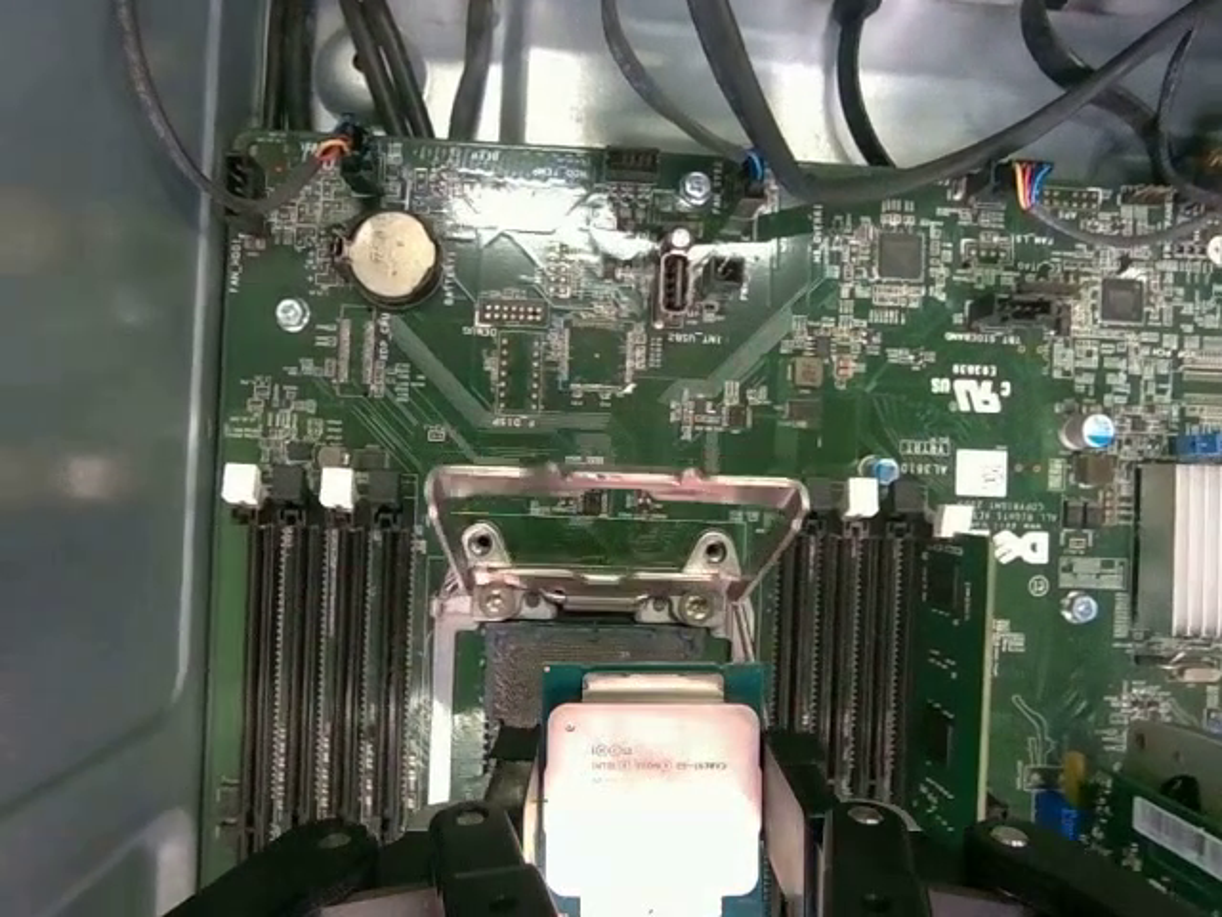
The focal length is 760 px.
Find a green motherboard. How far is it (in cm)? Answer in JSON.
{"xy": [927, 344], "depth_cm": 18.7}
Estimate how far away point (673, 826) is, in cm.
15.0
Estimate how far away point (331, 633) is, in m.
0.176
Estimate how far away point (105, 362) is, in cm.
13.8
